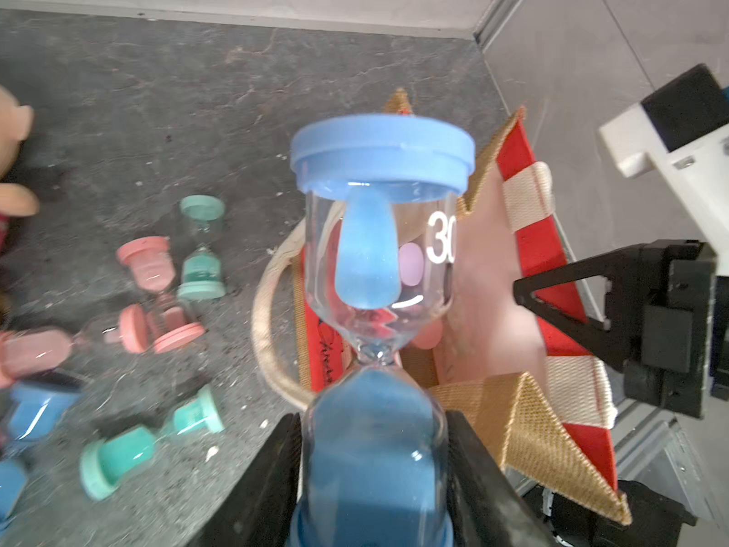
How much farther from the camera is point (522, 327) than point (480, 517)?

By about 0.160 m.

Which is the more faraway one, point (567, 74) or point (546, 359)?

Point (567, 74) is deeper.

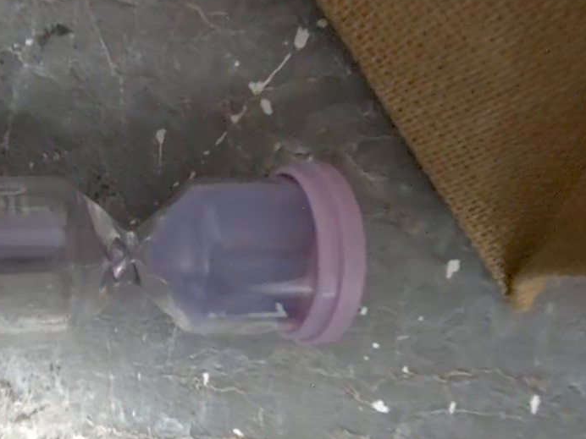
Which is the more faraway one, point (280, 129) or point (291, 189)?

Point (280, 129) is deeper.

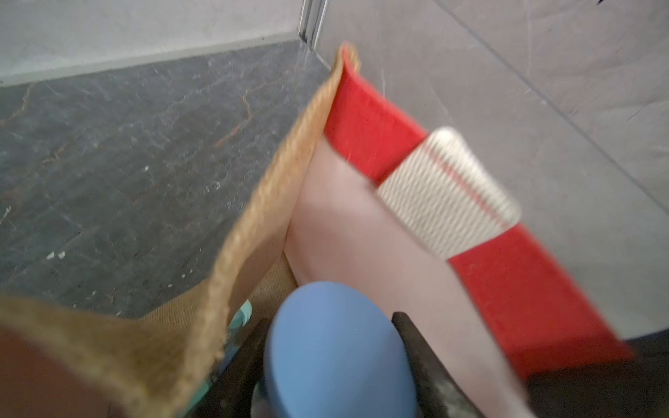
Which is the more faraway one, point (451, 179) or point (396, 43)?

Point (396, 43) is deeper.

